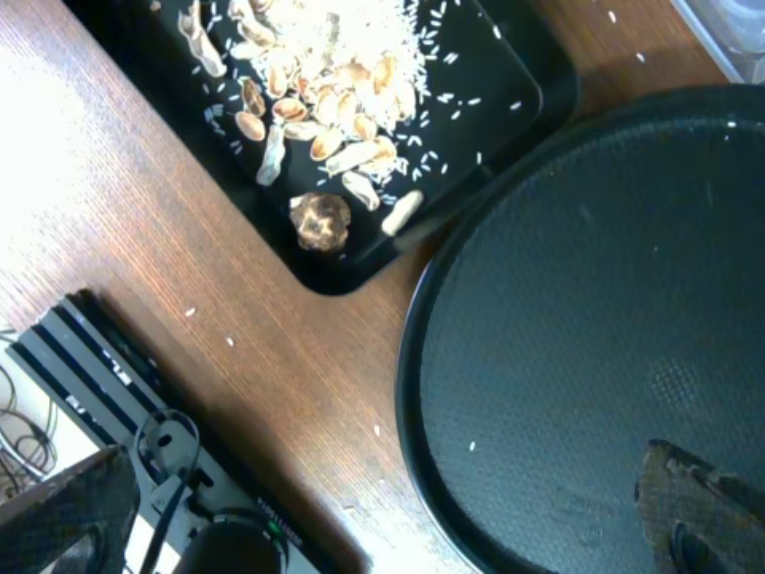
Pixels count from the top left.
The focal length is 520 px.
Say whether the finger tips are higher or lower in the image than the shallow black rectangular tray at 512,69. Lower.
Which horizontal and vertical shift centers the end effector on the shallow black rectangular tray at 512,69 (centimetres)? 7.1 centimetres to the right / 5.5 centimetres up.
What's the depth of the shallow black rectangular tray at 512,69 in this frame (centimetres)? About 30.2 centimetres.
